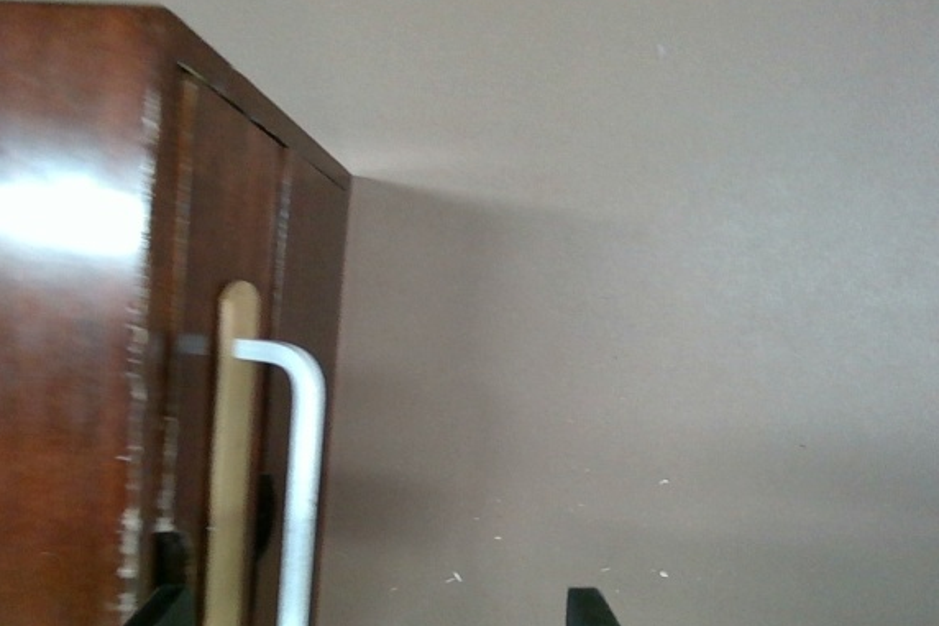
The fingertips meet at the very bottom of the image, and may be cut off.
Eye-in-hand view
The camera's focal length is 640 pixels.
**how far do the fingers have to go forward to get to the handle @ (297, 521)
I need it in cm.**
6.5 centimeters

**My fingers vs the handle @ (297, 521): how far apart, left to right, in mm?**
Left by 33 millimeters

